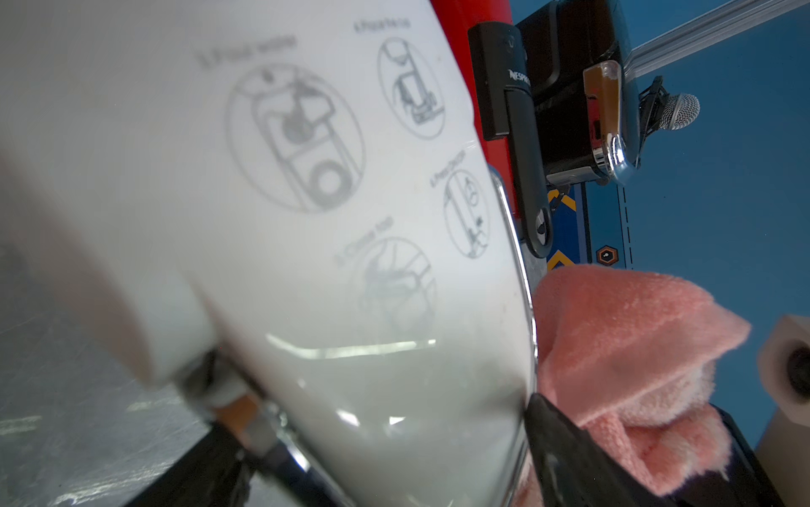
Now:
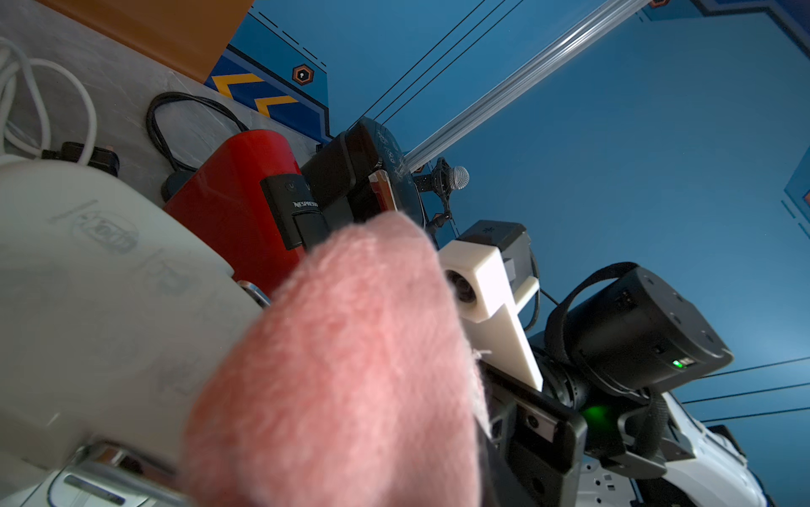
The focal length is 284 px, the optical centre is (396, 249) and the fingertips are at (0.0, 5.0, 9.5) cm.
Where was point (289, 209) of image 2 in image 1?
[501, 79]
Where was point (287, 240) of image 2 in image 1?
[488, 123]
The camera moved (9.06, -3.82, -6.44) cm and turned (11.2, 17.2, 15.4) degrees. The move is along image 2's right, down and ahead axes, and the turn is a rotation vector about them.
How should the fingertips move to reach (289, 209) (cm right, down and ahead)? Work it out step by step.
Match in image 1: (501, 79)
Lens distortion: small
Without the rotation = (501, 79) rotated by (-11.2, -17.2, -15.4) degrees = (372, 144)
Disparity in x = 372 - 289 = 83 px
Pixels from centre = 372 - 396 = -24 px
Depth = (focal length * move right - pixels from centre * move ahead) / disparity = (284 * 9.06 - (-24) * (-6.44)) / 83 = (2573.04 - 154.56) / 83 = 2418.48 / 83 = 29.1 cm
Right of the camera ≈ -11.0 cm
Down from the camera ≈ -3.8 cm
Offset = (right, down, depth) - fingertips = (-11.0, -3.8, 29.1) - (0.0, 5.0, 9.5) = (-11.0, -8.8, 19.6) cm
Is that point where the fingertips would close? no
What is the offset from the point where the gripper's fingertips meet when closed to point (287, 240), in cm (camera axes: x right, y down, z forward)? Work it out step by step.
Match in image 1: (488, 123)
Lens distortion: small
Without the rotation = (488, 123) rotated by (-11.2, -17.2, -15.4) degrees = (372, 181)
Disparity in x = 372 - 287 = 85 px
Pixels from centre = 372 - 396 = -24 px
Depth = (focal length * move right - pixels from centre * move ahead) / disparity = (284 * 9.06 - (-24) * (-6.44)) / 85 = (2573.04 - 154.56) / 85 = 2418.48 / 85 = 28.5 cm
Right of the camera = (x - centre x) * depth / focal length = (287 - 396) * 28.5 / 284 = -10.9 cm
Down from the camera = (y - centre y) * depth / focal length = (240 - 249) * 28.5 / 284 = -0.9 cm
Offset = (right, down, depth) - fingertips = (-10.9, -0.9, 28.5) - (0.0, 5.0, 9.5) = (-10.9, -5.9, 19.0) cm
Is that point where the fingertips would close? no
